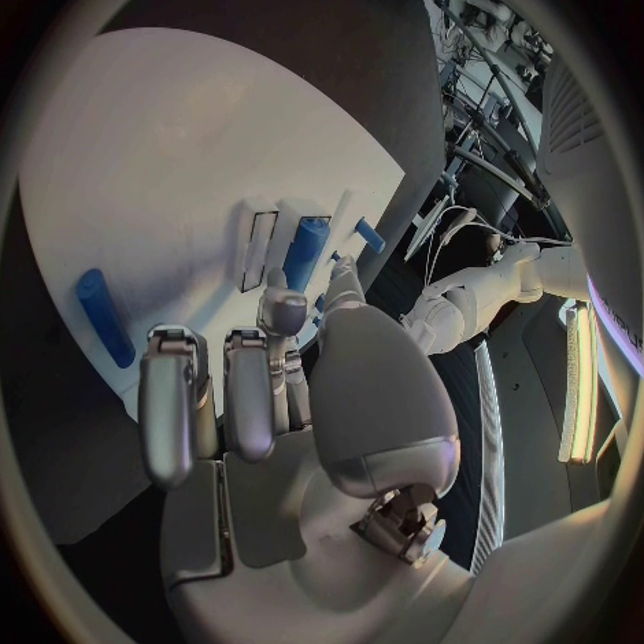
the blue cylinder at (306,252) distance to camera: 13.9 centimetres
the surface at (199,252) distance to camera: 9.5 centimetres
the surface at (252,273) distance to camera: 13.3 centimetres
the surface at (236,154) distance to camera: 7.6 centimetres
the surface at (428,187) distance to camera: 46.1 centimetres
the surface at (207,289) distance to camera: 11.8 centimetres
